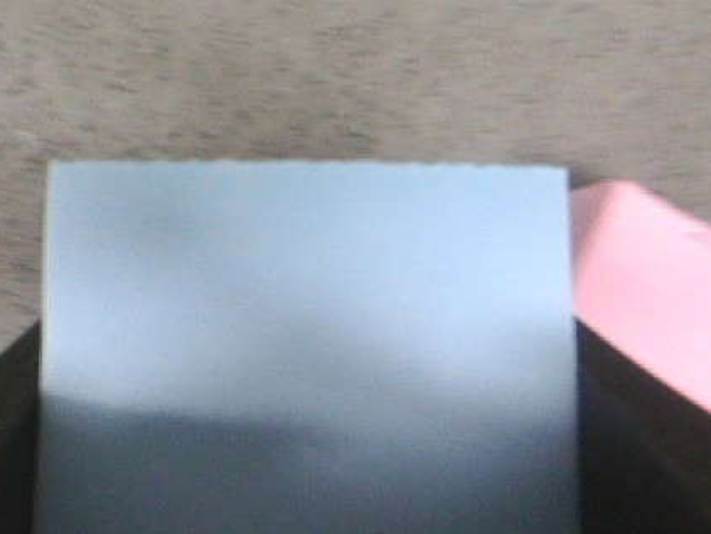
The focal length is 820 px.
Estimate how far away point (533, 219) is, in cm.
9.7
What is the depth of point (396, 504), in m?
0.091
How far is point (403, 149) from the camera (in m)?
0.295
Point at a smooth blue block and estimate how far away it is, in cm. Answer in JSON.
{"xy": [309, 363], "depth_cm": 9.3}
